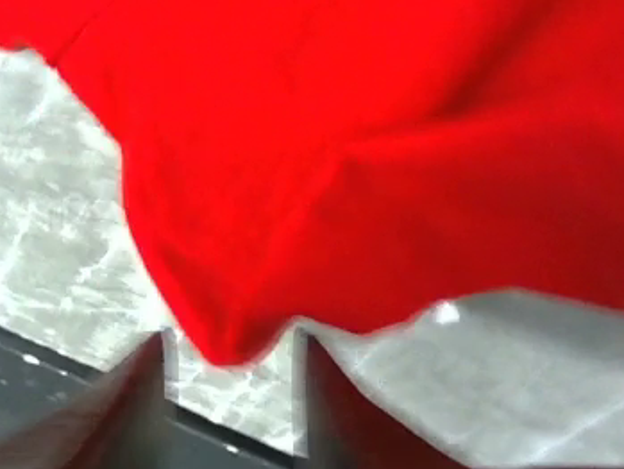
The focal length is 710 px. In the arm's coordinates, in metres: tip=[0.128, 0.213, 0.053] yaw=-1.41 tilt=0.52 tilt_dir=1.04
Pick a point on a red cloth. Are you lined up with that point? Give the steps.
Red cloth: at (399, 72)
Where the gripper would land: (285, 279)
Error right in the image ≈ 0.022 m
Error up in the image ≈ 0.052 m
Image right, in the arm's axes = (cos(yaw), sin(yaw)) = (cos(-1.41), sin(-1.41)) = (0.160, -0.987)
Image up, in the arm's axes = (-sin(yaw), cos(yaw)) = (0.987, 0.160)
Move = error right * image right + error up * image up = 0.022 * (0.160, -0.987) + 0.052 * (0.987, 0.160) = (0.055, -0.013) m
Goal = tip + move = (0.128, 0.213) + (0.055, -0.013) = (0.183, 0.200) m
Distance to move = sqrt(0.055^2 + (-0.013)^2) = 0.057 m
Lined up (within 0.02 m)? 0.057 >= 0.02, so no
